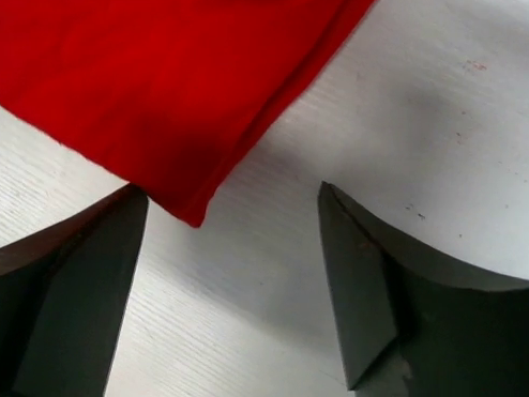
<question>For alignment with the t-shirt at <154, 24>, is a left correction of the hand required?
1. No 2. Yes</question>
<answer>2. Yes</answer>
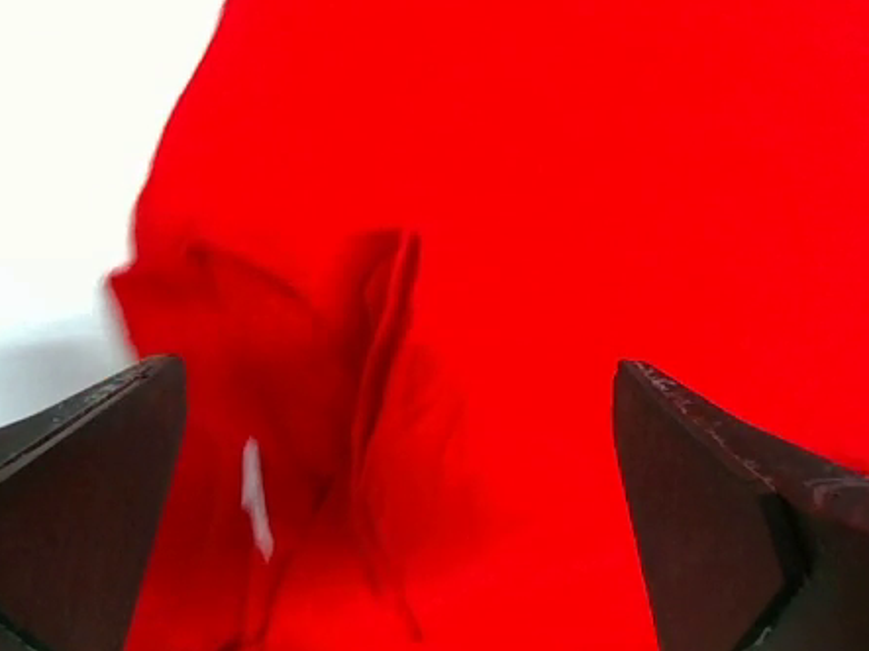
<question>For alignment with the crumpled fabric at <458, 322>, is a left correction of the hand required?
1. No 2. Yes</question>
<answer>1. No</answer>
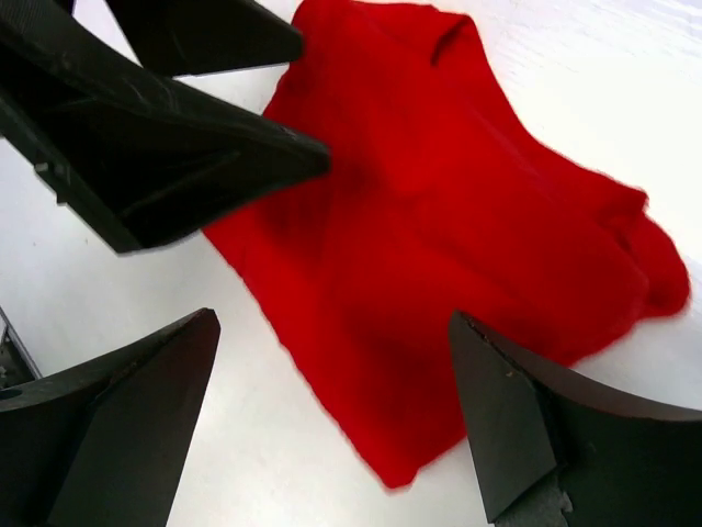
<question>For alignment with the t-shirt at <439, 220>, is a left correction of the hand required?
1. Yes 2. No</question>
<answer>2. No</answer>
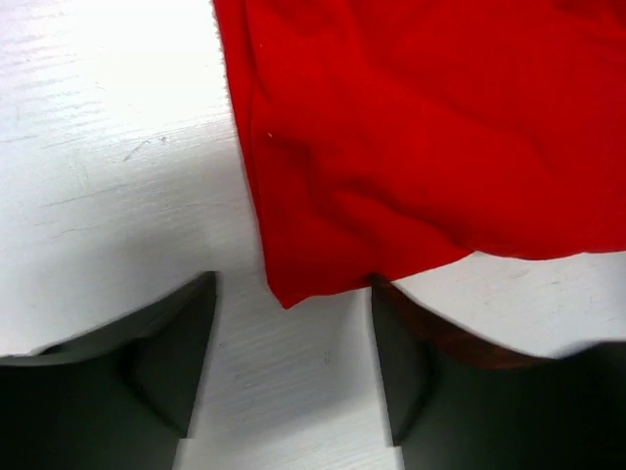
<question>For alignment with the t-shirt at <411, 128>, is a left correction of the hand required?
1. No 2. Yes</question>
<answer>1. No</answer>
